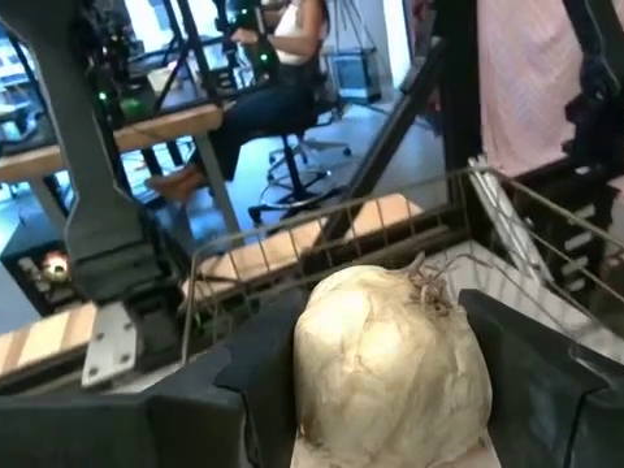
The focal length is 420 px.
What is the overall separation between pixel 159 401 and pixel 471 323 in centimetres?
7.1

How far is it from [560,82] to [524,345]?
170.3 centimetres

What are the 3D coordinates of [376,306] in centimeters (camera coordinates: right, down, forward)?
(1.3, 1.5, 8.6)

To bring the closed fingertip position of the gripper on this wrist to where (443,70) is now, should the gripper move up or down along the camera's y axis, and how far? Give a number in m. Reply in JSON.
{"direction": "up", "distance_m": 0.183}

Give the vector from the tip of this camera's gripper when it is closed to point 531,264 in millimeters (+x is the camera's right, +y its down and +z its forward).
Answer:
(199, 10, 294)

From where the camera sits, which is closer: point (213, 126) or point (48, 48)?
point (48, 48)

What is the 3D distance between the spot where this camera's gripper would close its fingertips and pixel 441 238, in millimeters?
405

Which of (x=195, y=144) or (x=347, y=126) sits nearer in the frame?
(x=195, y=144)

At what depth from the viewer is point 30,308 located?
6.961 feet

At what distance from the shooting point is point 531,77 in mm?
1549

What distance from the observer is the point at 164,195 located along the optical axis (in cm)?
235.4

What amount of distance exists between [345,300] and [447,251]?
0.424m

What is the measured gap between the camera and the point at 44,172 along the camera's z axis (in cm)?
145.9

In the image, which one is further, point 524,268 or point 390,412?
point 524,268

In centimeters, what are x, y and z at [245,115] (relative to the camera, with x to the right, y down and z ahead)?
(-29.8, -53.8, 194.0)

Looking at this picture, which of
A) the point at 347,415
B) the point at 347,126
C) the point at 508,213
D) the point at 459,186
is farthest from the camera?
the point at 347,126

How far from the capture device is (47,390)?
417mm

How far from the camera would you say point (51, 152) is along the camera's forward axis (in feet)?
4.762

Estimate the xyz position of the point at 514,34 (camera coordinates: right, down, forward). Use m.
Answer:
(0.776, -0.766, 1.552)

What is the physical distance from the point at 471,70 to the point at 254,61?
1.803 m

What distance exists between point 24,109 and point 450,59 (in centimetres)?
357.7

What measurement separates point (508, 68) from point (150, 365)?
1.764m

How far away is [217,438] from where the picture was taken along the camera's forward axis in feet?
0.167

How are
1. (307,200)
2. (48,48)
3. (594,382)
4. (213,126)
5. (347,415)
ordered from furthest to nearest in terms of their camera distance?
(307,200) > (213,126) > (48,48) > (347,415) > (594,382)

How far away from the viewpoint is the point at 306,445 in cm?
8.6

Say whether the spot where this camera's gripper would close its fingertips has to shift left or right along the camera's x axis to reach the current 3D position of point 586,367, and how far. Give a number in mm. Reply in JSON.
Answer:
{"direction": "right", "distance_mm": 23}

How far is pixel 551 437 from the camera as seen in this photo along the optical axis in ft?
0.202
